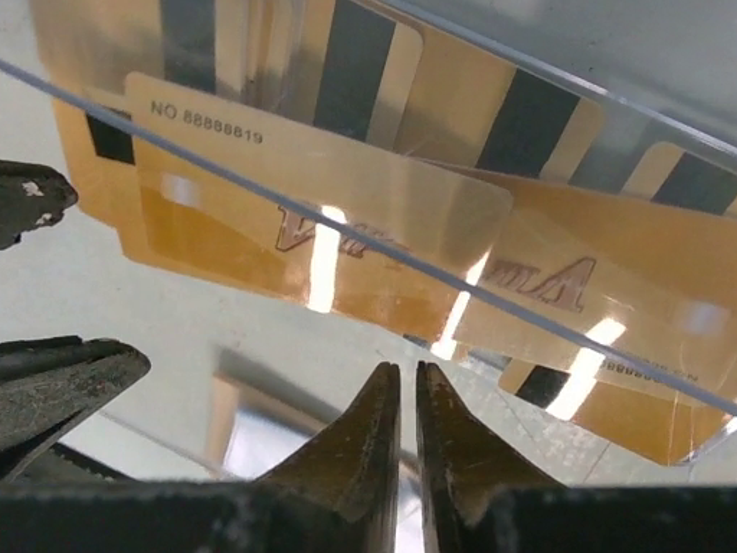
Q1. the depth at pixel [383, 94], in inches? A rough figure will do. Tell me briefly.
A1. The depth is 5 inches.

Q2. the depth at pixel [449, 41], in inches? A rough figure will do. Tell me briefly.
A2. The depth is 5 inches.

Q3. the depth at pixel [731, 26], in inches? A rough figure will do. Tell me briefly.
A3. The depth is 4 inches.

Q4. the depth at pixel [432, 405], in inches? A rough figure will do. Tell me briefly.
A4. The depth is 4 inches.

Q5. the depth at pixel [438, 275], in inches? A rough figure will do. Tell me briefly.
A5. The depth is 6 inches.

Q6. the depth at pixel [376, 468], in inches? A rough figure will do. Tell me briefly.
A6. The depth is 3 inches.

